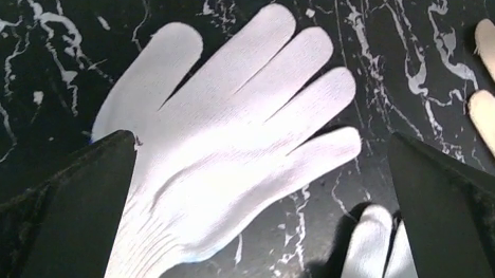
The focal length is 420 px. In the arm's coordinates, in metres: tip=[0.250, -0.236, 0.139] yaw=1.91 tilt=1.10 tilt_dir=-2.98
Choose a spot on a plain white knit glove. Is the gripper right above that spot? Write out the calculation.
Plain white knit glove: at (224, 148)
Spot straight below the gripper: (200, 153)
Gap right in the image ≈ 0.015 m
Gap up in the image ≈ 0.003 m
Image right, in the arm's axes = (cos(yaw), sin(yaw)) = (cos(1.91), sin(1.91)) = (-0.333, 0.943)
Image up, in the arm's axes = (-sin(yaw), cos(yaw)) = (-0.943, -0.333)
Move = gap right × image right + gap up × image up = 0.015 × (-0.333, 0.943) + 0.003 × (-0.943, -0.333) = (-0.008, 0.013) m
Goal = tip + move = (0.250, -0.236) + (-0.008, 0.013) = (0.242, -0.223) m
Length of the move = √((-0.008)² + 0.013²) = 0.015 m
Lined up (within 0.02 m)? 0.015 < 0.02, so yes
